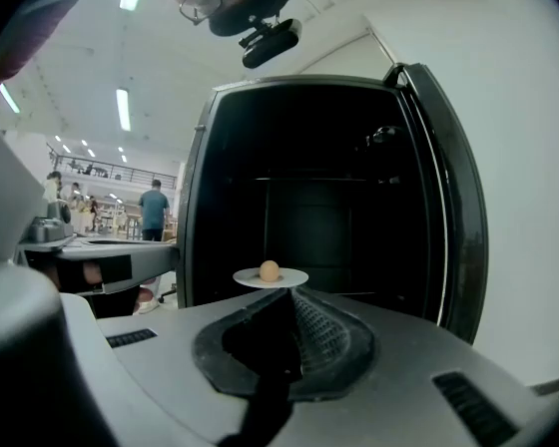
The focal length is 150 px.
(1) How far back from the point at (213, 127) is the point at (255, 118) along the optical axis in millimeters? Number only.
Solution: 48
(2) Pick the nearer of the point at (254, 116) and the point at (188, 213).
Solution: point at (188, 213)
(3) Say the depth of the point at (201, 156). [millimeters] Number only.
Solution: 204
